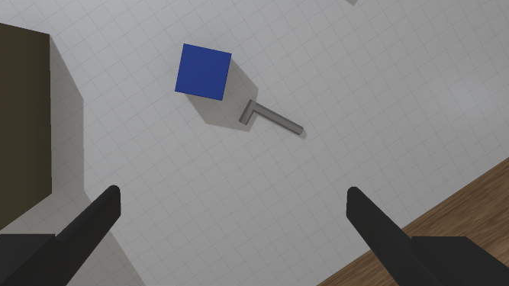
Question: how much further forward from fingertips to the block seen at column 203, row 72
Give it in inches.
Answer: 3.9 inches.

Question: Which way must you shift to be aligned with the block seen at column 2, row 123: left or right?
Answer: Left.

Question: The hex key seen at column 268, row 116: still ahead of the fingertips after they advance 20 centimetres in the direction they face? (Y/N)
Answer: N.

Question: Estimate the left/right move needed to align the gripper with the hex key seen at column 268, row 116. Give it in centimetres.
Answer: Right by 3.1 centimetres.

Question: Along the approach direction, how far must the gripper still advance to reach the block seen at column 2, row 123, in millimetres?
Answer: 70 millimetres.

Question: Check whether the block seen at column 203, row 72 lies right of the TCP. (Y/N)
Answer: N.

